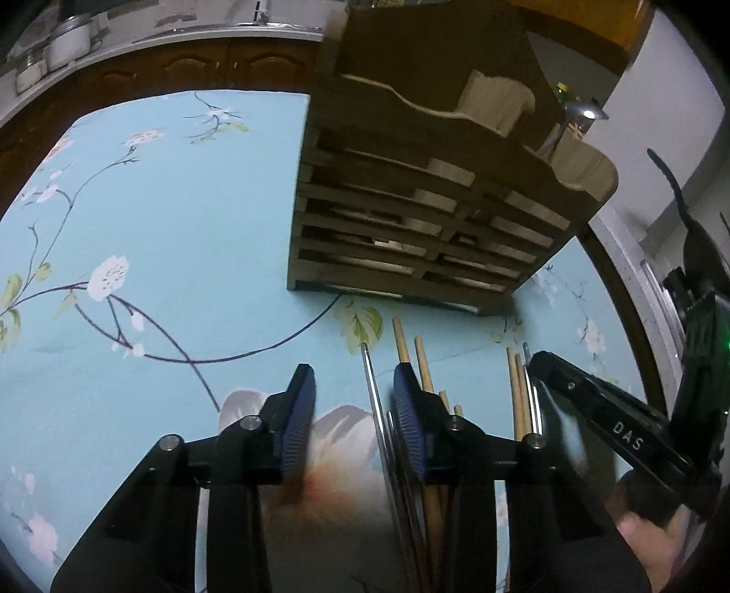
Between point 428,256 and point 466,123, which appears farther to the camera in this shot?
point 428,256

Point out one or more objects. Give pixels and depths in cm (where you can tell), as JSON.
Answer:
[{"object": "dark pan", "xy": [698, 237]}, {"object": "floral blue tablecloth", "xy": [136, 227], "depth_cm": 14.7}, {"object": "metal chopstick", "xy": [372, 388], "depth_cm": 13.8}, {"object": "slatted wooden utensil holder", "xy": [437, 192], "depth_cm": 10.2}]

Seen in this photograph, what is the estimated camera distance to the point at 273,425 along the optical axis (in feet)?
0.27

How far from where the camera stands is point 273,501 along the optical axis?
9.7 centimetres

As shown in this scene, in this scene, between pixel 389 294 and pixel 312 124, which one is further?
pixel 389 294

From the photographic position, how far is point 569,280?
255 mm

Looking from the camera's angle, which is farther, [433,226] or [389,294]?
[389,294]

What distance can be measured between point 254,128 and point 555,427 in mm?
383

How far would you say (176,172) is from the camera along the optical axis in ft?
0.60

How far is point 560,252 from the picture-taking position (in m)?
0.28

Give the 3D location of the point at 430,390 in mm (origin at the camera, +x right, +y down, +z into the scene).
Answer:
(43, 49, 144)

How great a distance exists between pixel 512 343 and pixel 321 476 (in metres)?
0.16

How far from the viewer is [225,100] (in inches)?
10.66

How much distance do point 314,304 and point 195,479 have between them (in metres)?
0.11

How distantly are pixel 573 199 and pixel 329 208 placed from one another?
0.376ft

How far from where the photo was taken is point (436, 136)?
0.08 metres

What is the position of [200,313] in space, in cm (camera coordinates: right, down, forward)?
(-8.0, 0.7, 13.3)

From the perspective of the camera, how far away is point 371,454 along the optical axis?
4.72 inches
